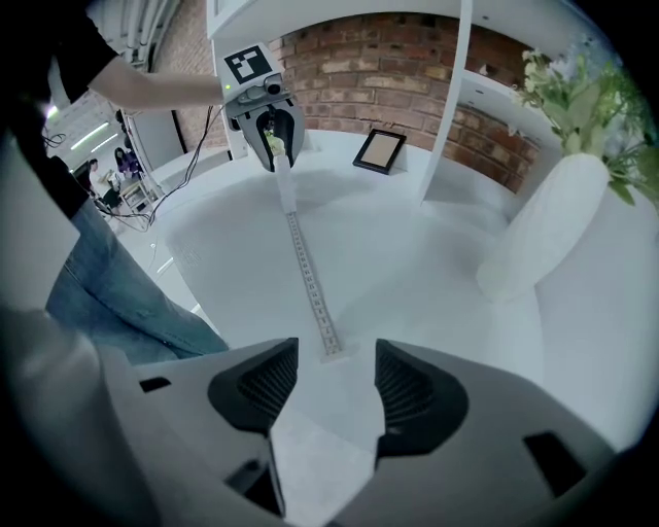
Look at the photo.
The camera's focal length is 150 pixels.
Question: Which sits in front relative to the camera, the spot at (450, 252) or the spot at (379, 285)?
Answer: The spot at (379, 285)

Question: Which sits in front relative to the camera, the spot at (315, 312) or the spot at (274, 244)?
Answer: The spot at (315, 312)

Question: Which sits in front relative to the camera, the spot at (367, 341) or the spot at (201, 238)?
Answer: The spot at (367, 341)

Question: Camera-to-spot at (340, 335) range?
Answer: 14cm

